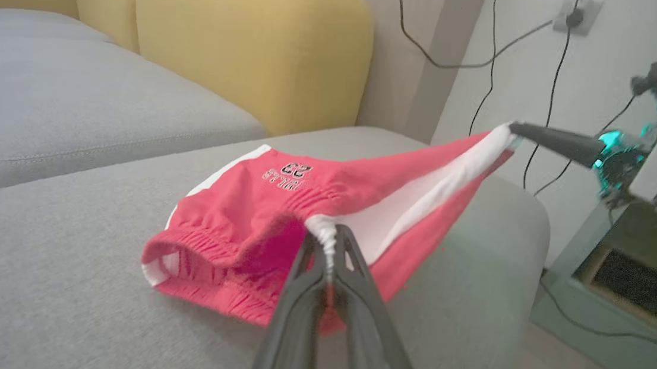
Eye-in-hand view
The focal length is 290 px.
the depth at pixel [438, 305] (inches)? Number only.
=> 11.0
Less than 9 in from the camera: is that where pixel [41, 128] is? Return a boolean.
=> False
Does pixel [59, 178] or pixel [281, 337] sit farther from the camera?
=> pixel [59, 178]
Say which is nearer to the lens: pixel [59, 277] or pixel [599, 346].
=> pixel [59, 277]
